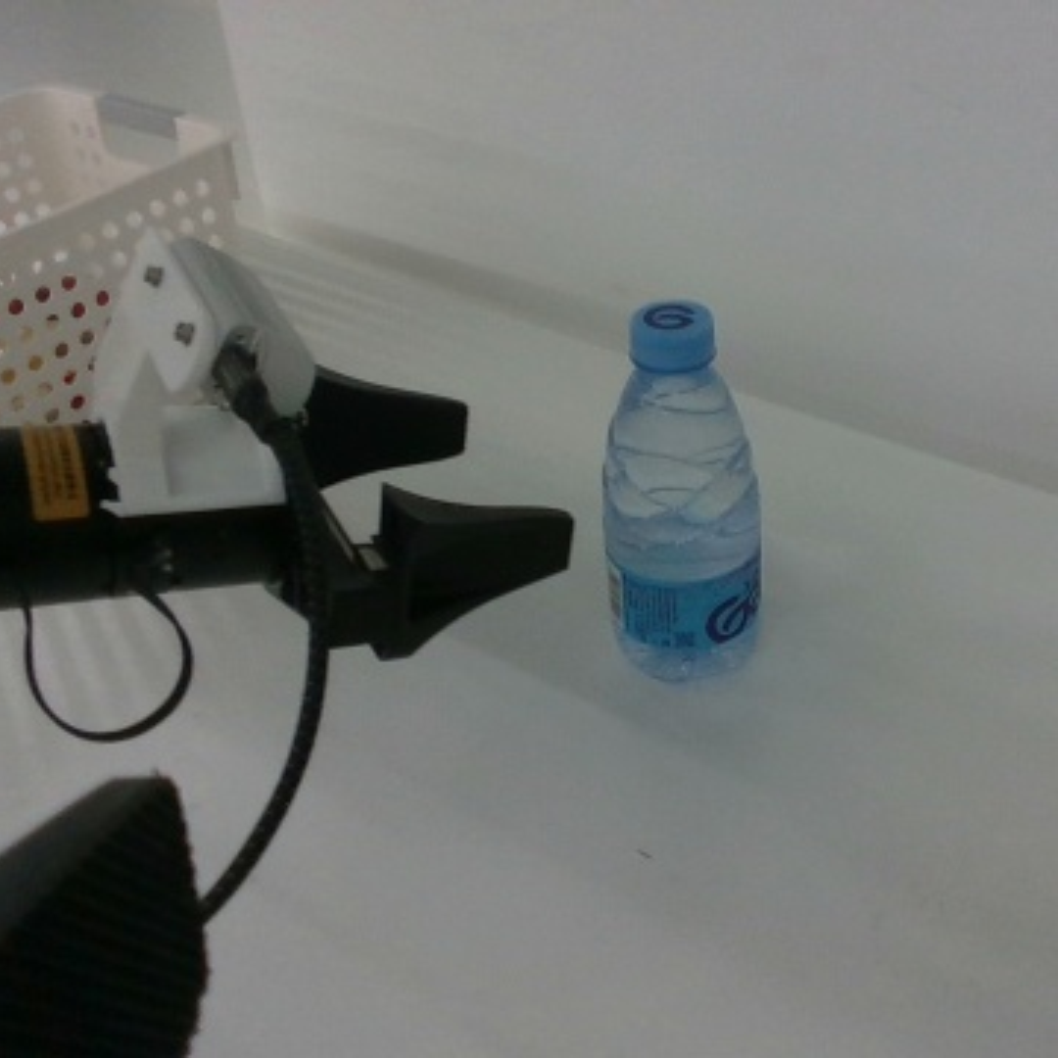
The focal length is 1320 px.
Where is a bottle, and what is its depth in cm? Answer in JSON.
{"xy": [686, 501], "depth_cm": 52.5}
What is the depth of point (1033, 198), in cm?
63.8
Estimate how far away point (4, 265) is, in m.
0.652
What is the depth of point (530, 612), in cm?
61.8
